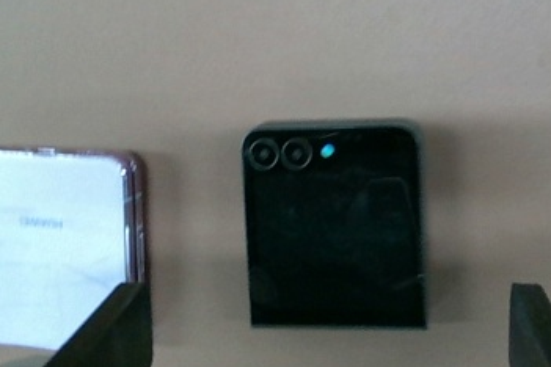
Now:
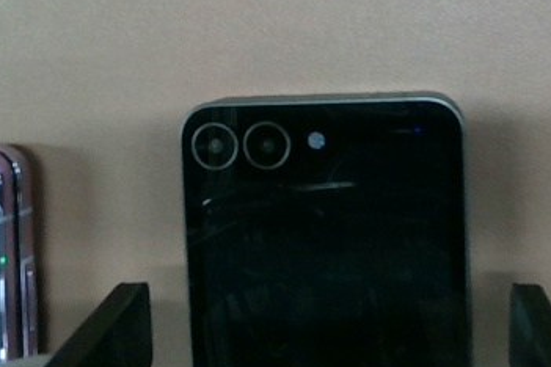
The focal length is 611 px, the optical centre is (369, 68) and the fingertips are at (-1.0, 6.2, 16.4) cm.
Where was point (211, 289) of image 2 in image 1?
[261, 244]
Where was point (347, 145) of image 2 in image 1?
[347, 153]
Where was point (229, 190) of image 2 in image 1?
[272, 182]
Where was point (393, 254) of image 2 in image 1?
[375, 222]
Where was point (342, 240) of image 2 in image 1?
[343, 213]
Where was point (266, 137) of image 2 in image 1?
[296, 148]
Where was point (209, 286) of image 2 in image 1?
[260, 242]
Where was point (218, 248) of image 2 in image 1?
[266, 219]
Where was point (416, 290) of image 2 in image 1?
[389, 245]
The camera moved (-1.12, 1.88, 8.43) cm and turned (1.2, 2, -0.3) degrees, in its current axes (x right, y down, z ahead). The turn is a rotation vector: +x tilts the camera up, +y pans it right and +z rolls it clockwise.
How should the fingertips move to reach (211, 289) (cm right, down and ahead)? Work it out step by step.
Same point in image 1: (261, 244)
Lens distortion: small
Without the rotation = (261, 244) rotated by (-1.2, -2, 0.3) degrees = (237, 259)
Disparity in y = 259 - 289 = -30 px
Pixels from centre = 259 - 68 = 191 px
Depth = (focal length * move down - pixels from centre * move ahead) / disparity = (611 * 1.88 - 191 * 8.43) / (-30) = (1148.68 - 1610.13) / (-30) = -461.45 / (-30) = 15.4 cm
Right of the camera = (x - centre x) * depth / focal length = (211 - 369) * 15.4 / 611 = -4.0 cm
Down from the camera = (y - centre y) * depth / focal length = (289 - 68) * 15.4 / 611 = 5.6 cm
From the fingertips = (right, down, depth) - fingertips = (-4.0, 5.6, 15.4) - (-1.0, 6.2, 16.4) = (-3.0, -0.6, -1.0) cm
Would closing now pinch that exact spot? maybe
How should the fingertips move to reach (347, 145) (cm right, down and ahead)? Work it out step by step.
Same point in image 1: (347, 153)
Lens distortion: small
Without the rotation = (347, 153) rotated by (-1.2, -2, 0.3) degrees = (325, 166)
Disparity in x = 325 - 347 = -22 px
Pixels from centre = 325 - 369 = -44 px
Depth = (focal length * move right - pixels from centre * move ahead) / disparity = (611 * (-1.12) - (-44) * 8.43) / (-22) = (-684.32 - (-370.92)) / (-22) = -313.4 / (-22) = 14.2 cm
Right of the camera = (x - centre x) * depth / focal length = (347 - 369) * 14.2 / 611 = -0.5 cm
Down from the camera = (y - centre y) * depth / focal length = (145 - 68) * 14.2 / 611 = 1.8 cm
From the fingertips = (right, down, depth) - fingertips = (-0.5, 1.8, 14.2) - (-1.0, 6.2, 16.4) = (0.5, -4.4, -2.2) cm
Would closing now pinch that exact spot? no
